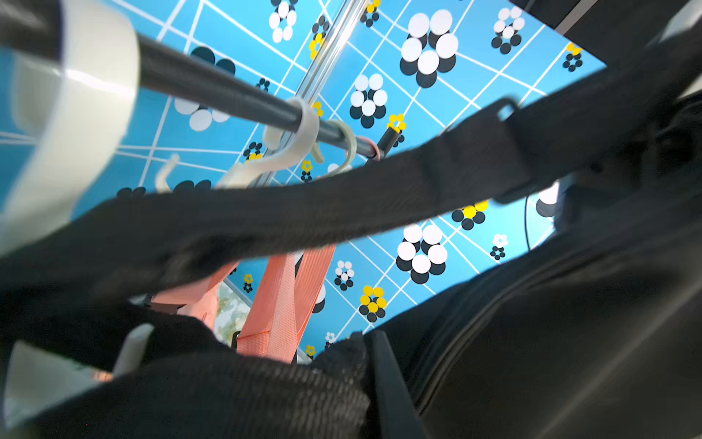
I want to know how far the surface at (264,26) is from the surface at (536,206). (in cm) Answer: Around 64.4 centimetres.
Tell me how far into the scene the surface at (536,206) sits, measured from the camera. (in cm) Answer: Around 54.4 centimetres.
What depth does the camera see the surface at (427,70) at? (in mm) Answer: Around 564 millimetres.
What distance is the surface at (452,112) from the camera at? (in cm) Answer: Around 56.2 centimetres.
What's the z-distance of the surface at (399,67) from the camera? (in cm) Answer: Around 58.1 centimetres.
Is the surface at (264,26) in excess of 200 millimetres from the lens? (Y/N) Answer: Y.
